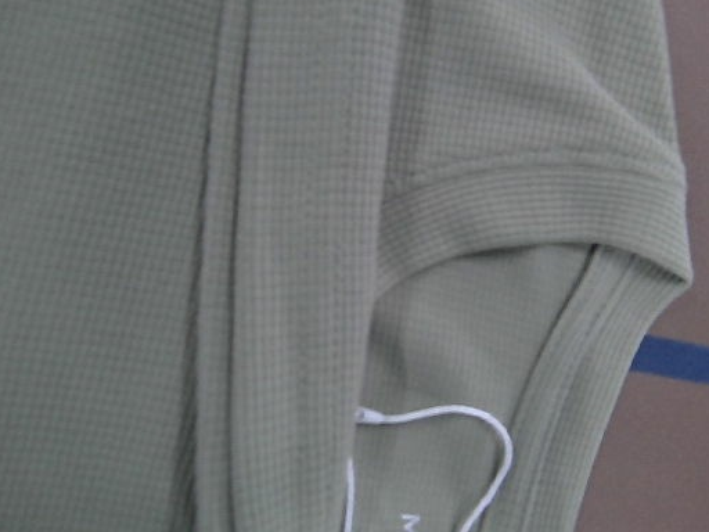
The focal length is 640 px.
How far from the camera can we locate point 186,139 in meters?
0.140

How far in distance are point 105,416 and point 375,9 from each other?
0.108 metres

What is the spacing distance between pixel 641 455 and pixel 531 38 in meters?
0.108

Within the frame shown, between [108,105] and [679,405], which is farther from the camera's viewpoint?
[679,405]

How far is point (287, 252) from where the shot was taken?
0.472ft

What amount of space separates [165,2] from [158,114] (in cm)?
2.4

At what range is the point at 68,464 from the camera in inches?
5.49

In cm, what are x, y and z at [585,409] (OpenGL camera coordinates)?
(5.7, -3.6, -15.8)

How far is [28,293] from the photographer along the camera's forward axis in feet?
0.443

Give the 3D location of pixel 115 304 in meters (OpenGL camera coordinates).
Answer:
(-0.051, -0.008, -0.138)

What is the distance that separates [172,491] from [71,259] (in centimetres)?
5.6

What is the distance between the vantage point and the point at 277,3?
0.465ft

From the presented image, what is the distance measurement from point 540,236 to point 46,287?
0.365ft

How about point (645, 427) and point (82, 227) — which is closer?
point (82, 227)

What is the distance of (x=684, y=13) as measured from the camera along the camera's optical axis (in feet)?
0.522

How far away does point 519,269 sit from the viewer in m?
0.153

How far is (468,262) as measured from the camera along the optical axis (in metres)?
0.151

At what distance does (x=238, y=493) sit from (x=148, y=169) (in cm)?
7.4

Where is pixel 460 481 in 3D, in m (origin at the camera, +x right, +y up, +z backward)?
(0.026, -0.053, -0.155)

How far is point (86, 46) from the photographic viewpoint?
0.136 metres

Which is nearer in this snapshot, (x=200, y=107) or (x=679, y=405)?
(x=200, y=107)
